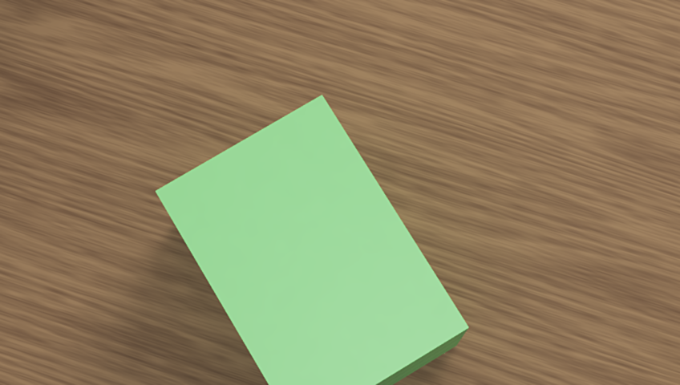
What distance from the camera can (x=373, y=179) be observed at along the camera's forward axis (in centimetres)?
33.6

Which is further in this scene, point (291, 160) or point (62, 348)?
point (62, 348)

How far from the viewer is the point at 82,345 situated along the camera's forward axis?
365 mm

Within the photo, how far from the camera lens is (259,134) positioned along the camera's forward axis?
339mm

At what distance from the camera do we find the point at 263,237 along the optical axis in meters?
0.332

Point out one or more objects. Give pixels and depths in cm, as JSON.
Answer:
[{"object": "block", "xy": [313, 257], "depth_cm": 33.1}]

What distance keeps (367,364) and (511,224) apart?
0.073 metres

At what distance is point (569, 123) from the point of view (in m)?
0.380

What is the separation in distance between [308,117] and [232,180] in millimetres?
26

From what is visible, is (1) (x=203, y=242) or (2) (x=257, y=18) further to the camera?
(2) (x=257, y=18)

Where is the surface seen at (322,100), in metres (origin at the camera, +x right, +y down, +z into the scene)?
(-0.005, -0.025, 0.341)

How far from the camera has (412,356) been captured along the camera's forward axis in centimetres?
32.5

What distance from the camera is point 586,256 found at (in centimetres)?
37.0

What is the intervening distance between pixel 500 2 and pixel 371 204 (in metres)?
0.092

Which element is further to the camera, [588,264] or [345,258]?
[588,264]

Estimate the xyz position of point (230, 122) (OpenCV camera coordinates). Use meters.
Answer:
(-0.033, -0.021, 0.380)

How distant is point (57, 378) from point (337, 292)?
3.60 inches

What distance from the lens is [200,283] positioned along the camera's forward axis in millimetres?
369
